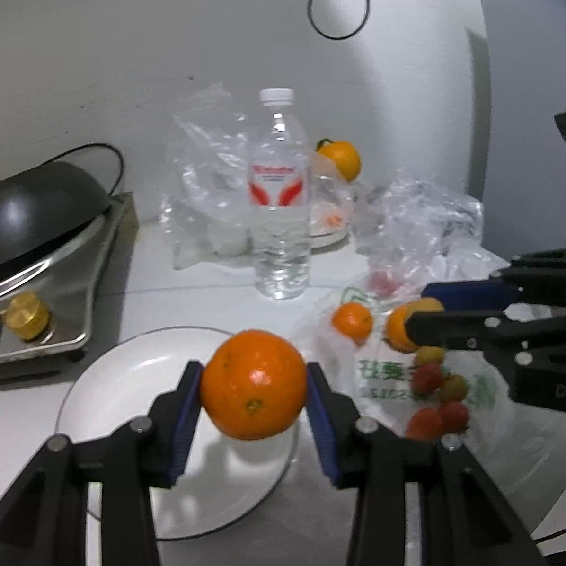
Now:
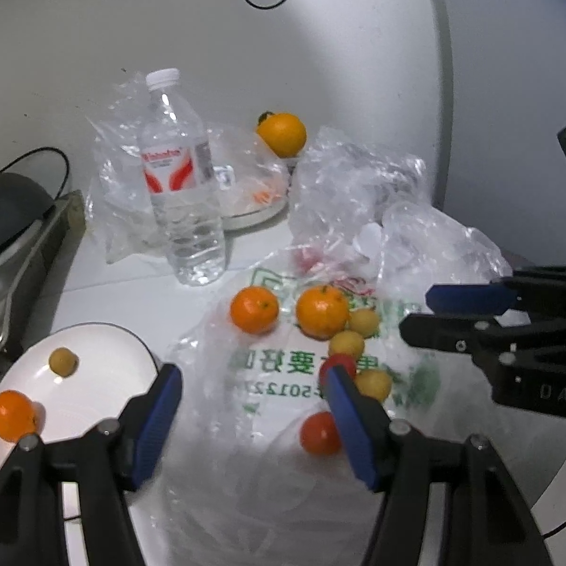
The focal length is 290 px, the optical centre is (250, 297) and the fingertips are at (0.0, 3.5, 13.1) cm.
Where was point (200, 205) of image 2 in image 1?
[301, 223]
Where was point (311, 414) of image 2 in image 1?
[413, 413]
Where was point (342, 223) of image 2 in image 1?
[417, 253]
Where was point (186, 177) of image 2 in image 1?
[296, 195]
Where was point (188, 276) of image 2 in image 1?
[270, 289]
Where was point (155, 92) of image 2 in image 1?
[270, 108]
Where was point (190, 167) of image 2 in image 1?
[300, 186]
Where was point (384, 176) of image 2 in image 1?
[455, 216]
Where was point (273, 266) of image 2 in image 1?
[360, 286]
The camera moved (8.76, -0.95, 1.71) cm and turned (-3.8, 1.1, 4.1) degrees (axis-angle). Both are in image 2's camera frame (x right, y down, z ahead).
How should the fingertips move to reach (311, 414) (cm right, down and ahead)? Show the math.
Match in image 1: (413, 413)
Lens distortion: too large to triangulate
Estimated depth ≈ 18.6 cm
Right of the camera ≈ 4.2 cm
Down from the camera ≈ 8.1 cm
Offset = (right, down, depth) - fingertips = (4.2, 8.1, 18.6) - (0.0, 3.5, 13.1) = (4.2, 4.6, 5.5) cm
Between the fingers? no
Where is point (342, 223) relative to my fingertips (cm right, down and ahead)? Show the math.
Match in image 1: (417, 253)
Lens distortion: too large to triangulate
Estimated depth ≈ 26.6 cm
Right of the camera ≈ 9.0 cm
Down from the camera ≈ -7.2 cm
Offset = (right, down, depth) - fingertips = (9.0, -7.2, 26.6) - (0.0, 3.5, 13.1) = (9.0, -10.7, 13.5) cm
Between the fingers? no
